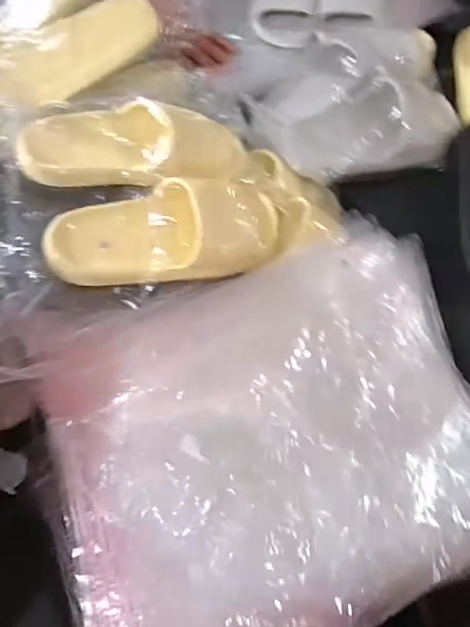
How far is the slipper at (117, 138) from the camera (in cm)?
57.6
